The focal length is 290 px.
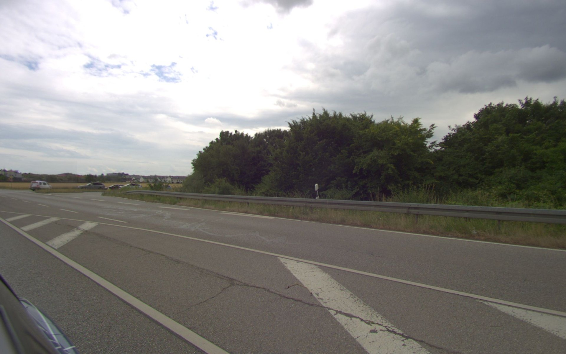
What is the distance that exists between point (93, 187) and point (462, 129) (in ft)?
208

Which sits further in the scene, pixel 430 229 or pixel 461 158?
pixel 461 158

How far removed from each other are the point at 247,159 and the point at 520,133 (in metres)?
22.2

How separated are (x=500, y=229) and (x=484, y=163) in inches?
442

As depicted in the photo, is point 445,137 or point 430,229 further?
point 445,137

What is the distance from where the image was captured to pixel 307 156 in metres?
19.8

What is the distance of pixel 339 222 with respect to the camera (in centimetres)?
984

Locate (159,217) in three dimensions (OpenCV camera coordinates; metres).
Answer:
(-5.02, 1.71, 12.41)

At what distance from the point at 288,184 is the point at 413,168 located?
816 centimetres

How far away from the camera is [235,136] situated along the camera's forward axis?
43623 mm

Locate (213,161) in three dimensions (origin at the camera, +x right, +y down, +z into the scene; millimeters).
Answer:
(-6378, -1351, 28944)

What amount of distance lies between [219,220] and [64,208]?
1229 cm

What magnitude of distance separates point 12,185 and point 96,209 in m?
69.6

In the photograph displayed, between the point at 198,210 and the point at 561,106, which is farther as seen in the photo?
the point at 561,106

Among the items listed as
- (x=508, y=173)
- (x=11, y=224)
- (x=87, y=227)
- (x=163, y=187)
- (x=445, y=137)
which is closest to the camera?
(x=87, y=227)

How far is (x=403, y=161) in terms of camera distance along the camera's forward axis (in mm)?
18256

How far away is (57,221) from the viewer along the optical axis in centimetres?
1160

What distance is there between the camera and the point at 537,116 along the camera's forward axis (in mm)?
17521

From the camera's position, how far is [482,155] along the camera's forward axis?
16.8 meters

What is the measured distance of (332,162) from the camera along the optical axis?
19.2m

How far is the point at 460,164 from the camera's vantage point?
16618 millimetres

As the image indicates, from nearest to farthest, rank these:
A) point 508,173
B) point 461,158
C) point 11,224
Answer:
point 11,224, point 508,173, point 461,158

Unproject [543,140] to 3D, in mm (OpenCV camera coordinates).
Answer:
(14360, -1855, 15973)
